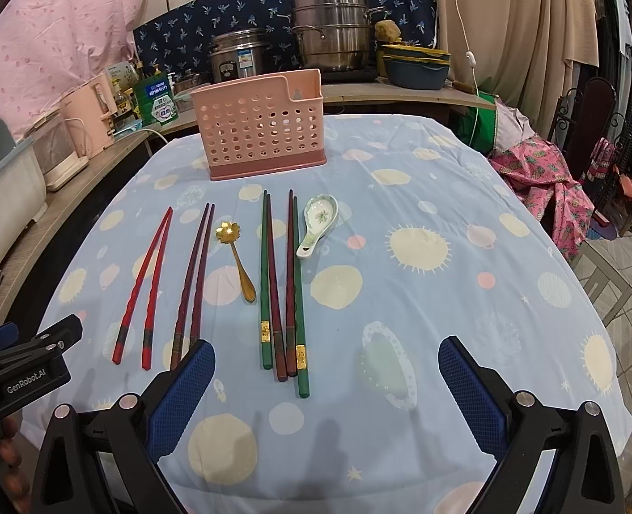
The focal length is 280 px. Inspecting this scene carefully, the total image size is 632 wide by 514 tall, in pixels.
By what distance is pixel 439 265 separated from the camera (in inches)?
9.68

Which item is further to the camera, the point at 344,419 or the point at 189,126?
the point at 189,126

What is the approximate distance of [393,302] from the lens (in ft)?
0.733

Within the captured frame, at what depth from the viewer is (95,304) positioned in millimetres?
248

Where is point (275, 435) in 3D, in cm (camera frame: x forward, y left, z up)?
(15.6, 2.8, -11.8)

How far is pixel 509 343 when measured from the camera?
7.10 inches

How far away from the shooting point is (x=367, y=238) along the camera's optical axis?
27.9 centimetres

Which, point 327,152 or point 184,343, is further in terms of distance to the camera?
point 327,152

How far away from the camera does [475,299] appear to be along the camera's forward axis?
0.706 ft

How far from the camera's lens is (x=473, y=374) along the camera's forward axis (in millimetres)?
78

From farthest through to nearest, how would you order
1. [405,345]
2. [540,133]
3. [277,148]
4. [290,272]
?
[540,133], [277,148], [290,272], [405,345]

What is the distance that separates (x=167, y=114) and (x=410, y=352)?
0.940m

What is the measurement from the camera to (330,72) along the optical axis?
789 millimetres

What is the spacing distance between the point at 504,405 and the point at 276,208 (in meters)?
0.307

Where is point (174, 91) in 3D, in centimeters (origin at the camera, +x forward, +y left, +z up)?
(95.8, 63.6, 73.7)

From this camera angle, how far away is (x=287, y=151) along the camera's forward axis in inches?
15.19

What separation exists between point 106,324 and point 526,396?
336mm

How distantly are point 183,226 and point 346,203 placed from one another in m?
0.207

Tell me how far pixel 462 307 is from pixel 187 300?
25.0 centimetres

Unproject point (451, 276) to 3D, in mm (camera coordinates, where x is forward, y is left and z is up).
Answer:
(236, -126, -18)

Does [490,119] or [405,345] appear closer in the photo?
[405,345]

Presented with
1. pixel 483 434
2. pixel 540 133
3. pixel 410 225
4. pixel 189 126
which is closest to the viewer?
pixel 483 434
